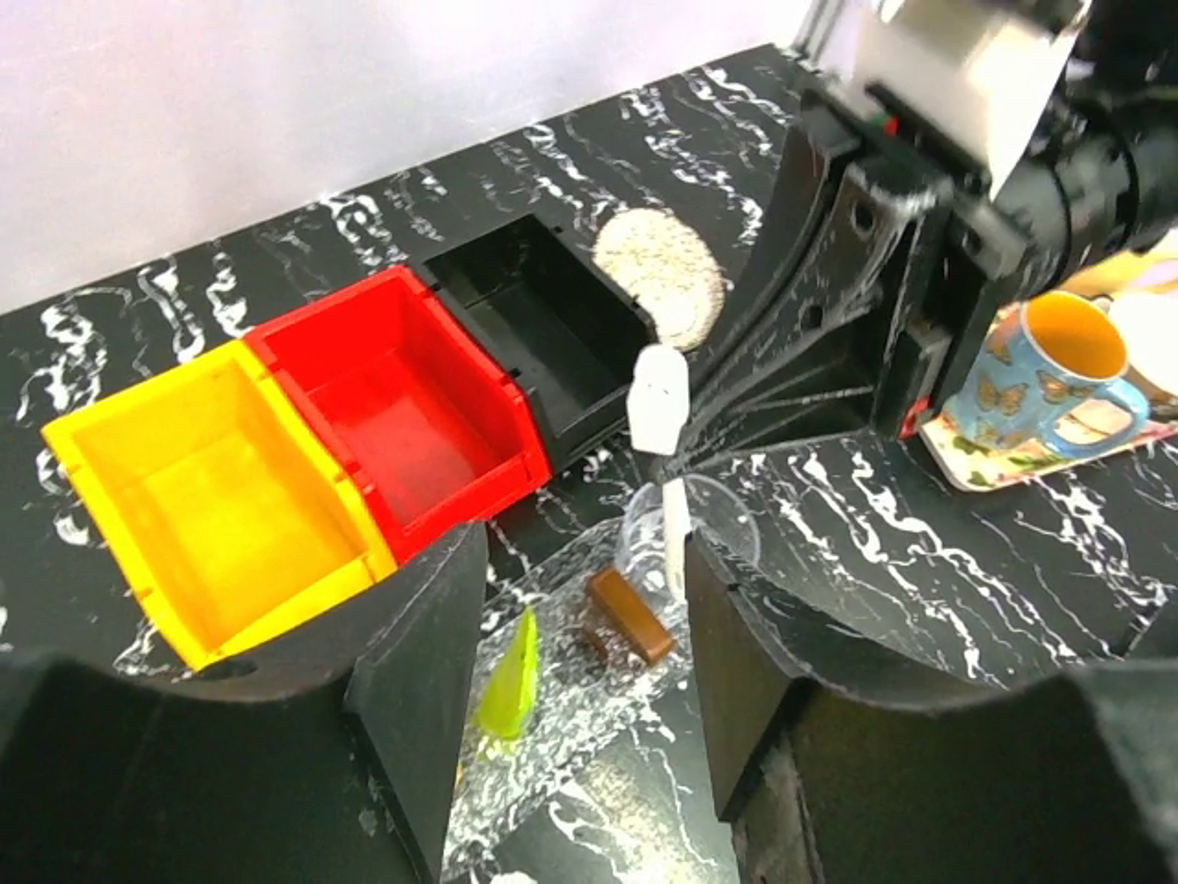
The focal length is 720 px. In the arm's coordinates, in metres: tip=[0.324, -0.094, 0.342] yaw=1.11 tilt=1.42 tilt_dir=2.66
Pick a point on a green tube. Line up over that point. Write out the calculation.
Green tube: pixel (510, 680)
Going straight down, the gripper lands at: (499, 770)
Offset right in the picture ≈ -0.004 m
Offset up in the picture ≈ 0.018 m
Picture right, in the arm's axes = (cos(yaw), sin(yaw)) = (cos(1.11), sin(1.11)) = (0.445, 0.896)
Picture up, in the arm's axes = (-sin(yaw), cos(yaw)) = (-0.896, 0.445)
Move = offset right * picture right + offset up * picture up = -0.004 * (0.445, 0.896) + 0.018 * (-0.896, 0.445) = (-0.018, 0.004) m
Target = tip + move = (0.324, -0.094) + (-0.018, 0.004) = (0.306, -0.090) m
Distance to move = sqrt((-0.018)^2 + 0.004^2) = 0.018 m
Lined up already (within 0.02 m)? 0.018 < 0.02, so yes
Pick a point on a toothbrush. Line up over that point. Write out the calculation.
Toothbrush: pixel (658, 395)
Going straight down, the gripper lands at: (499, 770)
Offset right in the picture ≈ 0.027 m
Offset up in the picture ≈ 0.065 m
Picture right, in the arm's axes = (cos(yaw), sin(yaw)) = (cos(1.11), sin(1.11)) = (0.445, 0.896)
Picture up, in the arm's axes = (-sin(yaw), cos(yaw)) = (-0.896, 0.445)
Move = offset right * picture right + offset up * picture up = 0.027 * (0.445, 0.896) + 0.065 * (-0.896, 0.445) = (-0.046, 0.053) m
Target = tip + move = (0.324, -0.094) + (-0.046, 0.053) = (0.278, -0.041) m
Distance to move = sqrt((-0.046)^2 + 0.053^2) = 0.070 m
Lined up already (within 0.02 m)? 0.070 >= 0.02, so no
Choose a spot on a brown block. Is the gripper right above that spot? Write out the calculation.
Brown block: pixel (630, 617)
Going straight down, the gripper lands at: (499, 770)
Offset right in the picture ≈ 0.063 m
Offset up in the picture ≈ 0.070 m
Picture right, in the arm's axes = (cos(yaw), sin(yaw)) = (cos(1.11), sin(1.11)) = (0.445, 0.896)
Picture up, in the arm's axes = (-sin(yaw), cos(yaw)) = (-0.896, 0.445)
Move = offset right * picture right + offset up * picture up = 0.063 * (0.445, 0.896) + 0.070 * (-0.896, 0.445) = (-0.035, 0.088) m
Target = tip + move = (0.324, -0.094) + (-0.035, 0.088) = (0.289, -0.006) m
Distance to move = sqrt((-0.035)^2 + 0.088^2) = 0.095 m
Lined up (within 0.02 m)? 0.095 >= 0.02, so no
